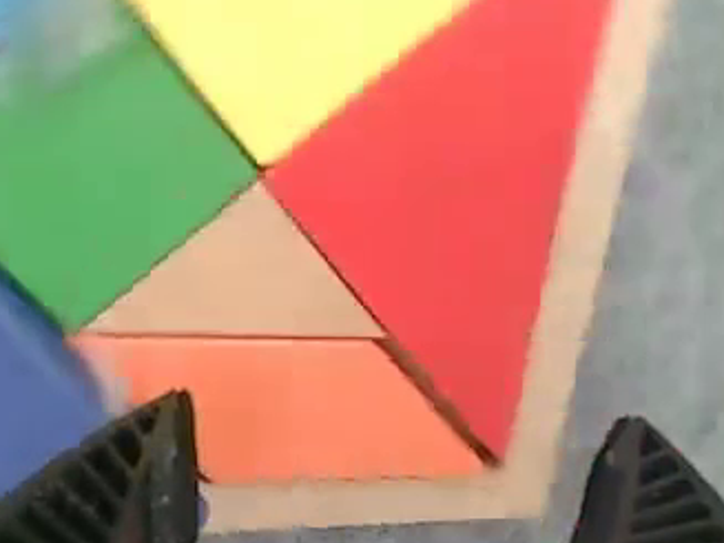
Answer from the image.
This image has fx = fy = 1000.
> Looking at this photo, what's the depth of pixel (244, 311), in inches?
6.2 inches
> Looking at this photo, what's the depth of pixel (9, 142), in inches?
5.3 inches
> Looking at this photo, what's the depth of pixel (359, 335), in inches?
6.5 inches
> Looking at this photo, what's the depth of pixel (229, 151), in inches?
5.8 inches
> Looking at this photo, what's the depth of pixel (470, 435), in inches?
7.1 inches
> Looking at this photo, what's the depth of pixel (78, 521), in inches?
4.0 inches
